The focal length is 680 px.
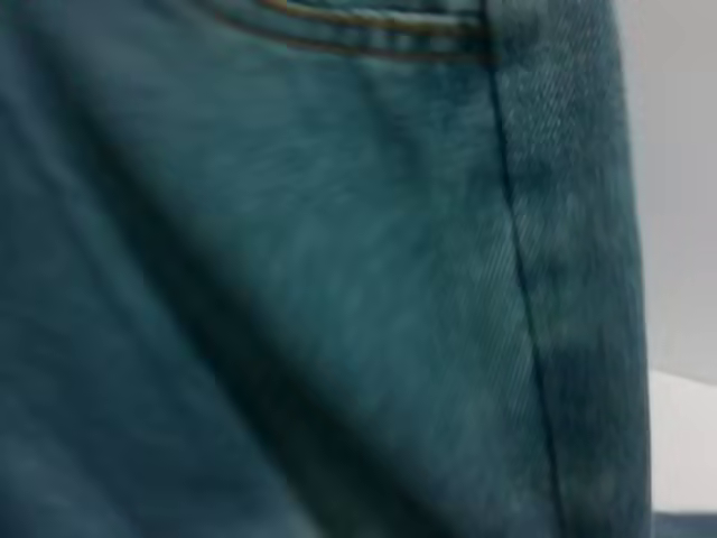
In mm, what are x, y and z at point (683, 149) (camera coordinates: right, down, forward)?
(135, -51, 291)

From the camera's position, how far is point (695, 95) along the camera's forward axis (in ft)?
0.916

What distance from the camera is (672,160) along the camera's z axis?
294 millimetres

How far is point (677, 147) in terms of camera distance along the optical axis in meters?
0.291

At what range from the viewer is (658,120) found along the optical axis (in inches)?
11.40

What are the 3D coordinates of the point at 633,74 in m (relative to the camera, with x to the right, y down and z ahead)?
(0.111, -0.082, 0.285)

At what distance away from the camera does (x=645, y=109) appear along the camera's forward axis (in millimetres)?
289

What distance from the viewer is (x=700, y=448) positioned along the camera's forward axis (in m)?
0.294

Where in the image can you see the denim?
[337,281]

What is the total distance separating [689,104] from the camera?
28.2 centimetres

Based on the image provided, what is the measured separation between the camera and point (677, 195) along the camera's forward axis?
300mm
